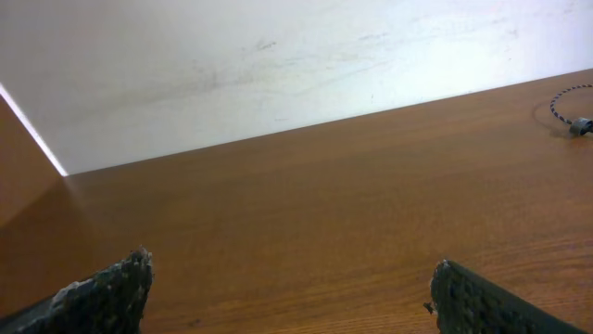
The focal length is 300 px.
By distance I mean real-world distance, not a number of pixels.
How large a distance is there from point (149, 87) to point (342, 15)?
388 mm

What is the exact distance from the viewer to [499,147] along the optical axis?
422 mm

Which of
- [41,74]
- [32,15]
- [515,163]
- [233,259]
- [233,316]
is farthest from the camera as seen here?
[41,74]

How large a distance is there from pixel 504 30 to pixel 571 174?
330 mm

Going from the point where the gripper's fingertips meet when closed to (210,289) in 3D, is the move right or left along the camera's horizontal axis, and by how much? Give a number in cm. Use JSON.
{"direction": "left", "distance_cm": 9.0}

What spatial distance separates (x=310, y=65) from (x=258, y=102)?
125mm

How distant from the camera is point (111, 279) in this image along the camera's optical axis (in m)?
0.075

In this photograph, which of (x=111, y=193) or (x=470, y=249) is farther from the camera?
(x=111, y=193)

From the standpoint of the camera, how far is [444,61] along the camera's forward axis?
569 millimetres

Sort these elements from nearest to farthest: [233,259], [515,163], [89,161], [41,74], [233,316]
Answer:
[233,316], [233,259], [515,163], [41,74], [89,161]

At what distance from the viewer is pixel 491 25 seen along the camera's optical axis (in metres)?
0.538

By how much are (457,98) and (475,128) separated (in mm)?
136

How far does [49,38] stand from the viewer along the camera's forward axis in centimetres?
53.5

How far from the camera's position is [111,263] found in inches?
15.11

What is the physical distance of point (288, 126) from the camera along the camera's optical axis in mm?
632

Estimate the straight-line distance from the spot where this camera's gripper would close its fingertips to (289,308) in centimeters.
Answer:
20.6

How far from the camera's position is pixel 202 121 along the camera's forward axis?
2.037ft

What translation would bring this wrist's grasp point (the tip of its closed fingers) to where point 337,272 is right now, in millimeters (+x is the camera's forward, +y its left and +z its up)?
(205, -41, -71)

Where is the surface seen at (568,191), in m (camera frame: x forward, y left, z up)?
(0.325, -0.296, -0.026)

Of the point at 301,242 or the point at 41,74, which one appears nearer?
the point at 301,242

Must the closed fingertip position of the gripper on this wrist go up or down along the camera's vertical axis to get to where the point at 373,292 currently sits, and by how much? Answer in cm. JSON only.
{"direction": "down", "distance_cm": 8.0}

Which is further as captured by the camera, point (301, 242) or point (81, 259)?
point (81, 259)

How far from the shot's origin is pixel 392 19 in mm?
530

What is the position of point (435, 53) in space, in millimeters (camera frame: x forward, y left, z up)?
(562, -259, 214)

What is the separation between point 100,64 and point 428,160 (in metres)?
0.601

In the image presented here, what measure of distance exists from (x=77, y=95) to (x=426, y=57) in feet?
2.235

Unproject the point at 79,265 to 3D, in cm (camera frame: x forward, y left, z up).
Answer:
(39.2, 28.7, -12.9)
